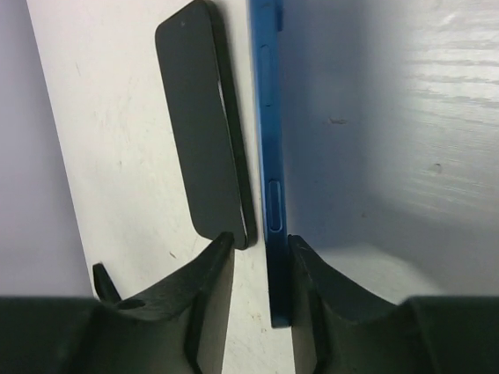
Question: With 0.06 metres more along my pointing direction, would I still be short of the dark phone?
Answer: Yes.

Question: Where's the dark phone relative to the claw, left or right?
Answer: left

